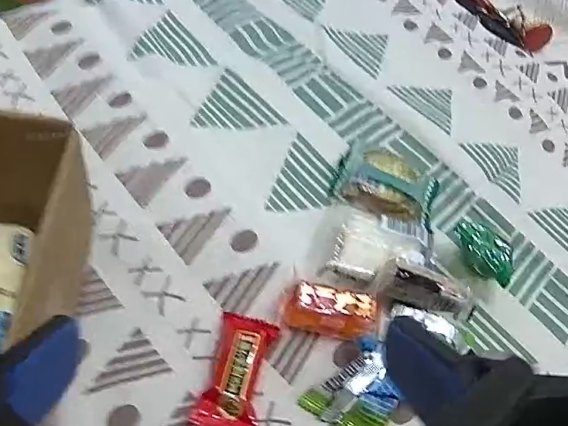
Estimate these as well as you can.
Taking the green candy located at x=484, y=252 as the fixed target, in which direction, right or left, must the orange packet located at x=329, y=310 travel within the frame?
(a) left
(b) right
(b)
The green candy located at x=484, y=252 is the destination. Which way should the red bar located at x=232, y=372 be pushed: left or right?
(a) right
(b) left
(a)
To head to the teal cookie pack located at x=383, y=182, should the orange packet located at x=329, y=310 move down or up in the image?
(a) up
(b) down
(a)
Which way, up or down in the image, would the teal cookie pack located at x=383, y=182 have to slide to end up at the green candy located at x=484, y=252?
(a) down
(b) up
(a)
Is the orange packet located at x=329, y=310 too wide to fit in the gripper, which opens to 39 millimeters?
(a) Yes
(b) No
(b)
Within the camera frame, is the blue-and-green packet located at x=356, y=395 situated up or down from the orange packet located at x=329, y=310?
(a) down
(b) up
(a)
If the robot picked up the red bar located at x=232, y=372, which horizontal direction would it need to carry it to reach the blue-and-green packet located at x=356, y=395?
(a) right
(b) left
(a)
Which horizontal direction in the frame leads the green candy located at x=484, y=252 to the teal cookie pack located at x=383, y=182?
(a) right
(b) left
(b)
